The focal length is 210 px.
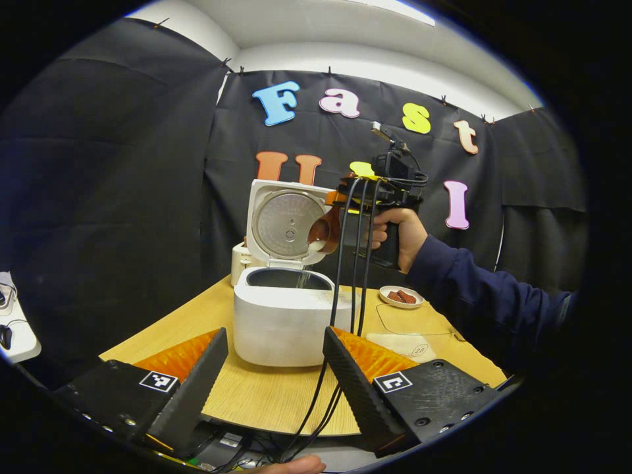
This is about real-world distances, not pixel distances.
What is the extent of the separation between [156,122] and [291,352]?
3.284ft

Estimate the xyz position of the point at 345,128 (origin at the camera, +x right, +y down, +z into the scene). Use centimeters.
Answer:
(17.4, -62.3, 93.7)

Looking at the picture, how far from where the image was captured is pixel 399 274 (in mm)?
1000

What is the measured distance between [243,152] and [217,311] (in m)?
0.830

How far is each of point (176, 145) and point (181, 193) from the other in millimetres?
254

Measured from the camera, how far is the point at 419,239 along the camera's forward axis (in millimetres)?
307

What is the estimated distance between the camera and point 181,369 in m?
0.070

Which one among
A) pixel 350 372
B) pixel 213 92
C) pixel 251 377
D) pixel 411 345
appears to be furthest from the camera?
pixel 213 92

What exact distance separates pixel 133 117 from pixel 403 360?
101.4 centimetres

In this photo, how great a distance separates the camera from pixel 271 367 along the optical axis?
317 millimetres

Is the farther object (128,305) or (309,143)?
(309,143)

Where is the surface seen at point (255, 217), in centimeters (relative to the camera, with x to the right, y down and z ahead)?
(-14.9, -5.5, 49.9)

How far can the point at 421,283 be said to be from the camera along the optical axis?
298mm

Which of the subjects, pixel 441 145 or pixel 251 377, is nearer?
pixel 251 377

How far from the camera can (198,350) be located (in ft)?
0.310

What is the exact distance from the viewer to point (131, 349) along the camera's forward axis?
0.218 metres

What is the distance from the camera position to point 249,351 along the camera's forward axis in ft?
0.957
